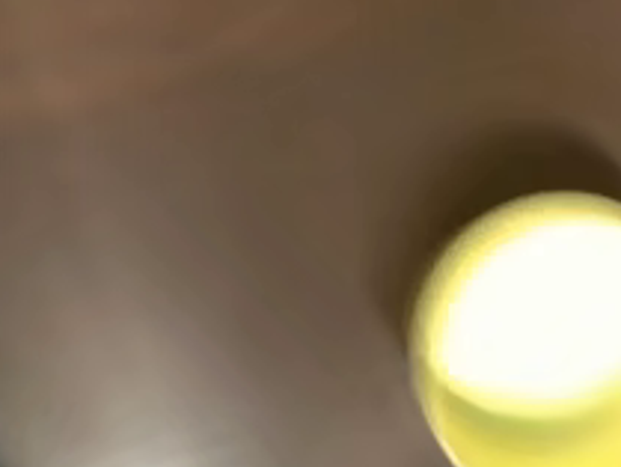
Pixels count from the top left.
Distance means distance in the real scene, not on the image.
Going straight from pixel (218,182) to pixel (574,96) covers 15.6 cm.
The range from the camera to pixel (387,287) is 42.1 cm.
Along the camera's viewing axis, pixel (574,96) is 42.9 cm out.
